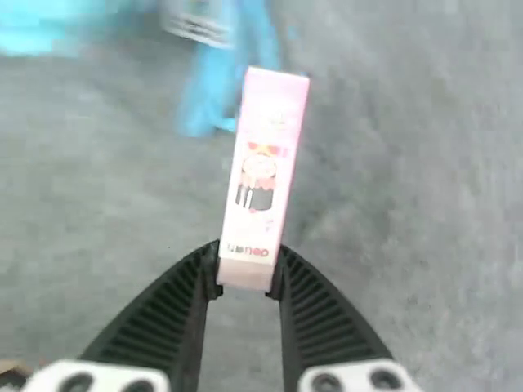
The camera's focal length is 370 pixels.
the pink box_width (cm) = 1.9
object length the pink box (cm) = 6.9
